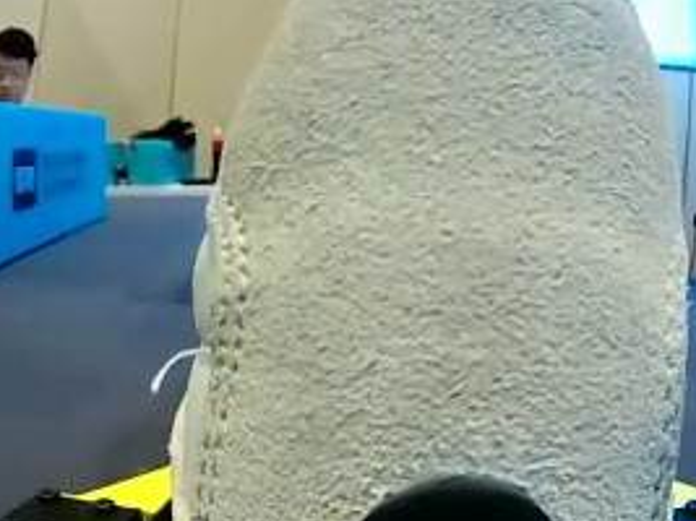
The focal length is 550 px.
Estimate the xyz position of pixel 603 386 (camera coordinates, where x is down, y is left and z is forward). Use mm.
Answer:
(14, -28, 56)

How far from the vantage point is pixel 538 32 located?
0.062m

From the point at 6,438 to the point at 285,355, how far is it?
0.560 feet

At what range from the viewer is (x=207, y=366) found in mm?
64

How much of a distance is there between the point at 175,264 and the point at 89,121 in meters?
0.305

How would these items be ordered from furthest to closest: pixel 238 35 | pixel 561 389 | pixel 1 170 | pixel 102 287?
pixel 238 35 > pixel 1 170 > pixel 102 287 > pixel 561 389

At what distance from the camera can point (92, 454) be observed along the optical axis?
0.169 m

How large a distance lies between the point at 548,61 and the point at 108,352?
0.840ft

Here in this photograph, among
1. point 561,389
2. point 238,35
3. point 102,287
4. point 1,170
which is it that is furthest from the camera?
point 238,35

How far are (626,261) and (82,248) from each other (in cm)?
53.4

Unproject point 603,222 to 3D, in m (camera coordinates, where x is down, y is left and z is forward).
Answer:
(-0.004, -0.030, 0.060)

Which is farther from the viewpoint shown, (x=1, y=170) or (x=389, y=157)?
(x=1, y=170)

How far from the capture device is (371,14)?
0.064 m

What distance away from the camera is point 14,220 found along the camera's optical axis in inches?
17.20

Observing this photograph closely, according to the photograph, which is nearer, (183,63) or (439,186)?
(439,186)

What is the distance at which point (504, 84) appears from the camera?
6.2cm

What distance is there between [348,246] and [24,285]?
15.59 inches

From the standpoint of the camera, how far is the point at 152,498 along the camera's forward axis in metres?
0.085

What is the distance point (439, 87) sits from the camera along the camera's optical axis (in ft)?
0.203

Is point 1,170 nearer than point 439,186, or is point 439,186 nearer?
point 439,186

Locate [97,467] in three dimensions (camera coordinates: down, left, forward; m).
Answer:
(0.068, 0.085, 0.162)

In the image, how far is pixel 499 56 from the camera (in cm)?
6.2
